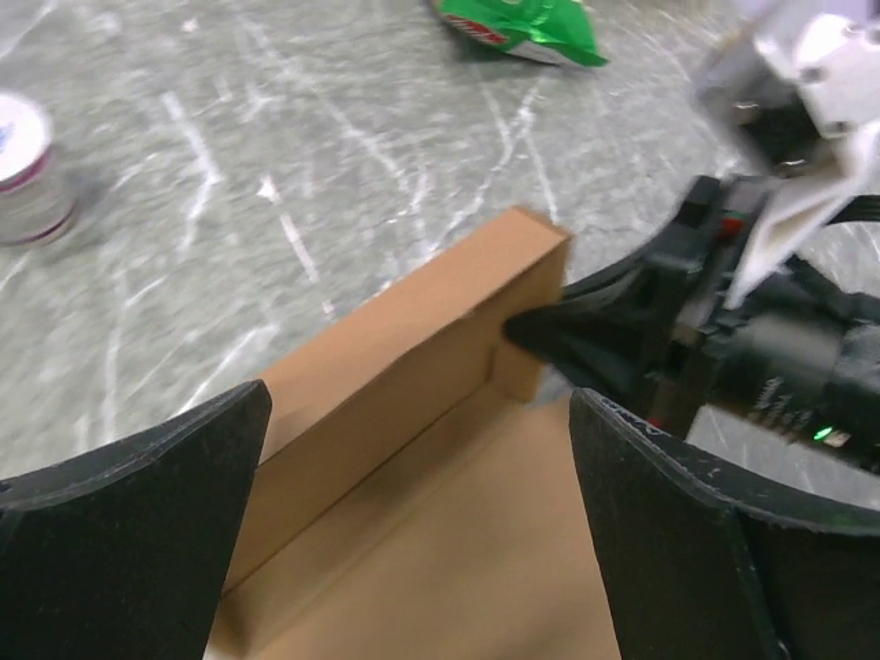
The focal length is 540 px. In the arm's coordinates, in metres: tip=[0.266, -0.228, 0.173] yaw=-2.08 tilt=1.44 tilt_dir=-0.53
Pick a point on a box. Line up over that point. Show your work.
Box: pixel (414, 530)
Spot straight below the gripper: (372, 523)
Offset right in the image: about 0.022 m
Offset up in the image: about -0.003 m
Image right, in the arm's axes = (cos(yaw), sin(yaw)) = (cos(-2.08), sin(-2.08)) = (-0.487, -0.873)
Image up, in the arm's axes = (-sin(yaw), cos(yaw)) = (0.873, -0.487)
Move = offset right * image right + offset up * image up = 0.022 * (-0.487, -0.873) + (-0.003) * (0.873, -0.487) = (-0.013, -0.018) m
Target = tip + move = (0.266, -0.228) + (-0.013, -0.018) = (0.253, -0.246) m
Distance to move = sqrt((-0.013)^2 + (-0.018)^2) = 0.022 m
Lined up already (within 0.02 m)? 0.022 >= 0.02, so no
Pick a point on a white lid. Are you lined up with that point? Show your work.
White lid: pixel (25, 124)
Spot straight below the gripper: (372, 523)
Offset right in the image: about -0.210 m
Offset up in the image: about 0.183 m
Image right, in the arm's axes = (cos(yaw), sin(yaw)) = (cos(-2.08), sin(-2.08)) = (-0.487, -0.873)
Image up, in the arm's axes = (-sin(yaw), cos(yaw)) = (0.873, -0.487)
Move = offset right * image right + offset up * image up = -0.210 * (-0.487, -0.873) + 0.183 * (0.873, -0.487) = (0.262, 0.094) m
Target = tip + move = (0.266, -0.228) + (0.262, 0.094) = (0.528, -0.134) m
Distance to move = sqrt(0.262^2 + 0.094^2) = 0.278 m
Lined up (within 0.02 m)? 0.278 >= 0.02, so no
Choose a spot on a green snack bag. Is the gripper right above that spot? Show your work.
Green snack bag: pixel (545, 30)
Spot straight below the gripper: (372, 523)
Offset right in the image: about 0.111 m
Offset up in the image: about 0.400 m
Image right, in the arm's axes = (cos(yaw), sin(yaw)) = (cos(-2.08), sin(-2.08)) = (-0.487, -0.873)
Image up, in the arm's axes = (-sin(yaw), cos(yaw)) = (0.873, -0.487)
Move = offset right * image right + offset up * image up = 0.111 * (-0.487, -0.873) + 0.400 * (0.873, -0.487) = (0.295, -0.292) m
Target = tip + move = (0.266, -0.228) + (0.295, -0.292) = (0.561, -0.520) m
Distance to move = sqrt(0.295^2 + (-0.292)^2) = 0.415 m
Lined up (within 0.02 m)? 0.415 >= 0.02, so no
